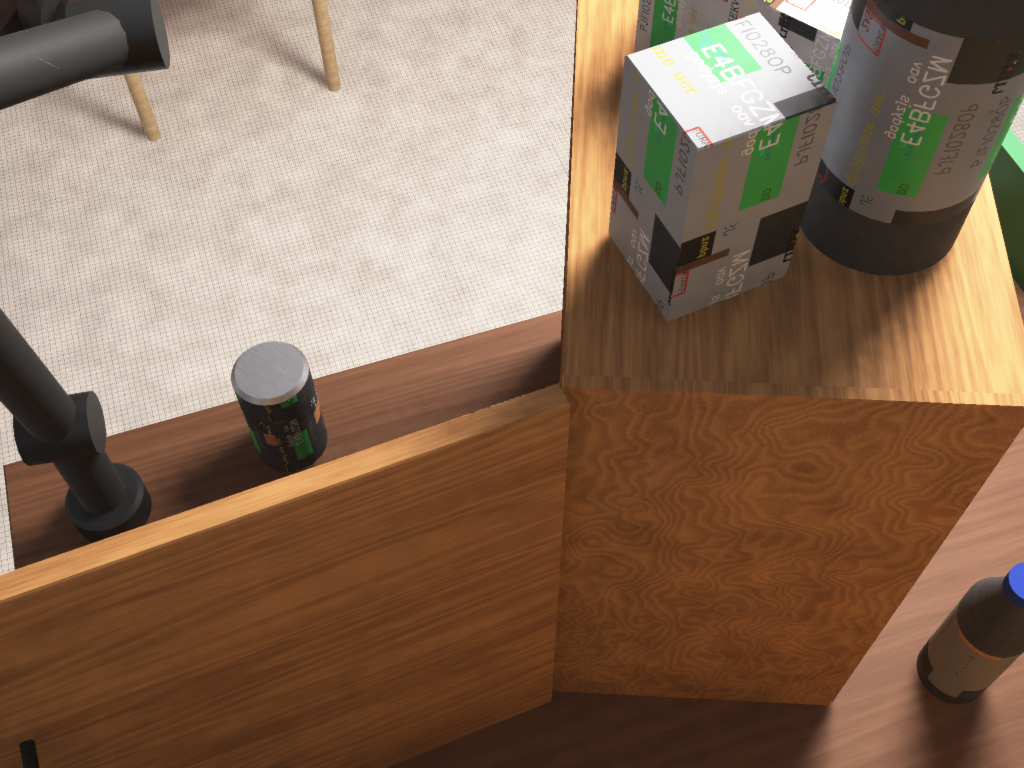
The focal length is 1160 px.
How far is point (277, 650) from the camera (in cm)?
66.2
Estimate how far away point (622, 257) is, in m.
0.62
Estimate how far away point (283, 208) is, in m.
2.23
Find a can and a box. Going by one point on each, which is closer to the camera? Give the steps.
Can: pixel (280, 405), depth ≈ 97.0 cm
Box: pixel (715, 162), depth ≈ 50.3 cm
Depths: 50.3 < 97.0
Closer to the camera: box
